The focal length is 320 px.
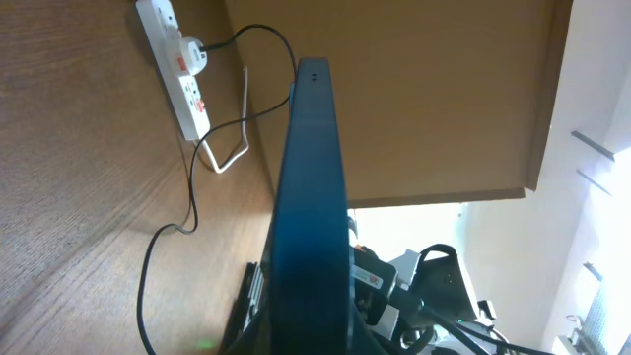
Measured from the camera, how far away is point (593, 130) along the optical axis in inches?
100.50

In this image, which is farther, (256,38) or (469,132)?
(469,132)

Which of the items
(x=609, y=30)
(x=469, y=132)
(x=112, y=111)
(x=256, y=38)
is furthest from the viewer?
(x=609, y=30)

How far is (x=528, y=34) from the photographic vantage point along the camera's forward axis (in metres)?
0.743

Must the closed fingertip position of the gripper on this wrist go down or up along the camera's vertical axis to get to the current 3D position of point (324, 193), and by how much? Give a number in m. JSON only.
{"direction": "up", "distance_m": 0.030}

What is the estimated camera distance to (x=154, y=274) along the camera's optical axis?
1.314 ft

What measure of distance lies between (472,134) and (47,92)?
2.961ft

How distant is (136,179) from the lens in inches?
15.23

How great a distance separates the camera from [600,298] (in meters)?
2.754

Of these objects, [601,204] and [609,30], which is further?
[601,204]

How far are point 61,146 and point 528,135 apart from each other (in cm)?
100.5

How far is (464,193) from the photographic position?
0.981 metres

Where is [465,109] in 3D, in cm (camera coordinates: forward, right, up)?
(84.7, 39.8, 18.1)

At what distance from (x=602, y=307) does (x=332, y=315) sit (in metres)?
3.816

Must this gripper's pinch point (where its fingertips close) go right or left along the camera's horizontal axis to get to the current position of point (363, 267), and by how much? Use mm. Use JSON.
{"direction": "right", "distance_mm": 32}

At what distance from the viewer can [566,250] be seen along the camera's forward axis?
3046 mm

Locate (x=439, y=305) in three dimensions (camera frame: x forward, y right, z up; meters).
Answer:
(0.271, 0.105, -0.108)

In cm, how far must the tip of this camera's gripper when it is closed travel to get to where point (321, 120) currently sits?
5.2

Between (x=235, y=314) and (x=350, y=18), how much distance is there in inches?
27.78

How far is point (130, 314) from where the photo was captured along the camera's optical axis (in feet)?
1.152

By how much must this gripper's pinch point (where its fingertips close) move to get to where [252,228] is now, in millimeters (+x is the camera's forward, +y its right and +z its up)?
(695, -155, -90)

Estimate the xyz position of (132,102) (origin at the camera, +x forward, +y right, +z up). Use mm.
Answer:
(397, -229, 95)

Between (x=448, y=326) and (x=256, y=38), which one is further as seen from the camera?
(x=256, y=38)

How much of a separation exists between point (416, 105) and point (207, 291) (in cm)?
67.1

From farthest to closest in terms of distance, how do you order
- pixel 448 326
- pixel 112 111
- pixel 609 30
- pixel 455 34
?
pixel 609 30
pixel 455 34
pixel 112 111
pixel 448 326

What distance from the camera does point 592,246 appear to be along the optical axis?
2.812 meters

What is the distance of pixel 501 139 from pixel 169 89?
839 mm
